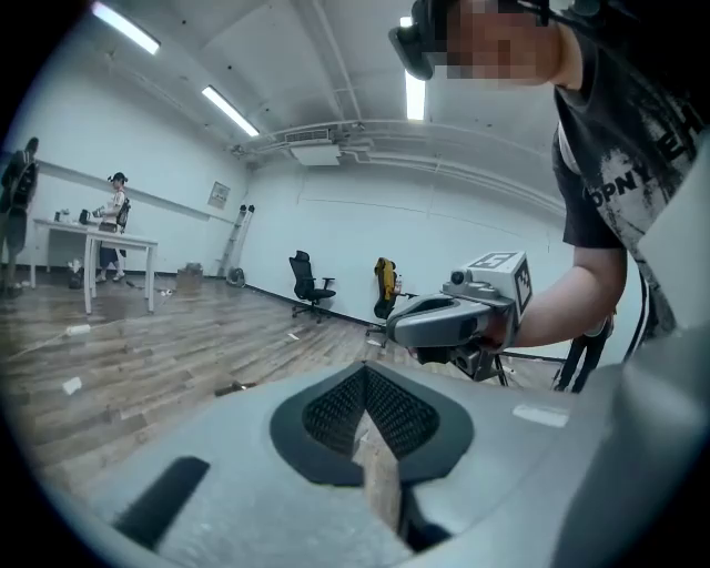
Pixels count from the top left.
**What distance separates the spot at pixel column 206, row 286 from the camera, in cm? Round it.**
The camera is 268 centimetres from the spot at pixel column 206, row 286.

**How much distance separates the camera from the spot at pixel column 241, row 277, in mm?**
Roughly 3476 millimetres.

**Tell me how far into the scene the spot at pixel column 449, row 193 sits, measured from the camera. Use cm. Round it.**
I'd say 260 centimetres.

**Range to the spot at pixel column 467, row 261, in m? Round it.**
2.51 metres.

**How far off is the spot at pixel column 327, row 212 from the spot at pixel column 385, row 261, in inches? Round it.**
I get 63 inches.

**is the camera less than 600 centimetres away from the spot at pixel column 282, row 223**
yes

